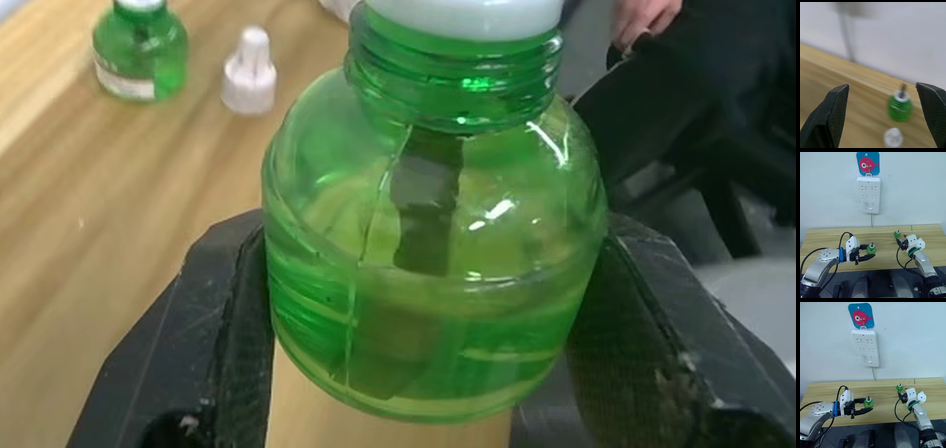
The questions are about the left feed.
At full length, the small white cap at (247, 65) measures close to 4.3 centimeters.
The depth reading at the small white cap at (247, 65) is 30.7 centimeters.
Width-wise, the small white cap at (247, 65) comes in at 2.5 centimeters.
